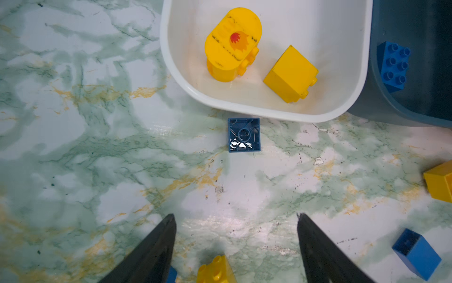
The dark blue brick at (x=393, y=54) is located 25.0 centimeters from the end effector's fingertips.
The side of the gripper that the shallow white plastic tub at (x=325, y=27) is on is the right.
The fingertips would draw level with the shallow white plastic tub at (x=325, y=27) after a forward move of 15.0 centimeters.
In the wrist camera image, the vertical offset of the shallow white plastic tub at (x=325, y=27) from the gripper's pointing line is 10.5 centimeters up.
